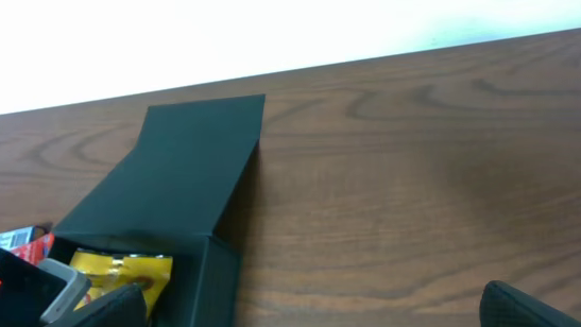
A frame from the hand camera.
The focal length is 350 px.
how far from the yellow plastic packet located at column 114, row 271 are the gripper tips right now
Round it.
39 centimeters.
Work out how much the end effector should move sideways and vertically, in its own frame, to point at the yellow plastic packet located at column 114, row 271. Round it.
Left: 23 centimeters, down: 19 centimeters.
